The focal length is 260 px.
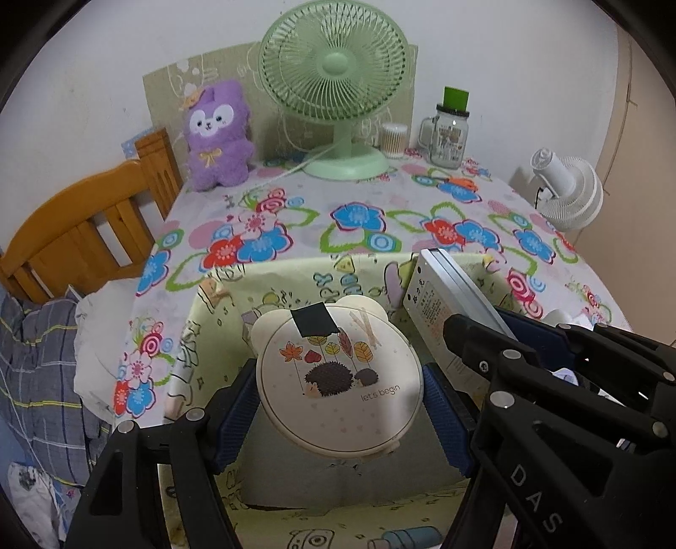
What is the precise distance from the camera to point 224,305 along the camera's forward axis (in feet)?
0.520

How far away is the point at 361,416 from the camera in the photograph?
9.4cm

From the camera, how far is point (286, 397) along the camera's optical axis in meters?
0.094

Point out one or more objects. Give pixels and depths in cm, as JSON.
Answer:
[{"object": "open yellow fabric bin", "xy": [295, 287], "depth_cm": 16.7}, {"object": "round hedgehog case", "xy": [338, 376], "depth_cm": 10.4}]

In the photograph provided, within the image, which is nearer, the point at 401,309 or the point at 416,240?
the point at 401,309

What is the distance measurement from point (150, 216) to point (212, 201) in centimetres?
27.5

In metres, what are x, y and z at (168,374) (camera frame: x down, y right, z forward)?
(0.075, -0.164, 0.201)

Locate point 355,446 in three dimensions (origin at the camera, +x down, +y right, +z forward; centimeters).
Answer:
(5.6, 0.6, 8.5)

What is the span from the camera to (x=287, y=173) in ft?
1.473

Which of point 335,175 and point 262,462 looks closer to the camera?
point 262,462

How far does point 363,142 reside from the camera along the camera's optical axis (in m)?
0.542

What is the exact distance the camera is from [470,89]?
17.82 inches

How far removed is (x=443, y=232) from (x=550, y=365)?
0.276 m

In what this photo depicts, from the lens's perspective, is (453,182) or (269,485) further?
(453,182)

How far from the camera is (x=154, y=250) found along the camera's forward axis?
32.0cm

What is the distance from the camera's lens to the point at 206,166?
39.0cm

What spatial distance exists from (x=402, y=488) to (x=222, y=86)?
63.6cm

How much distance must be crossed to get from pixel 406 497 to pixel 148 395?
0.784 feet
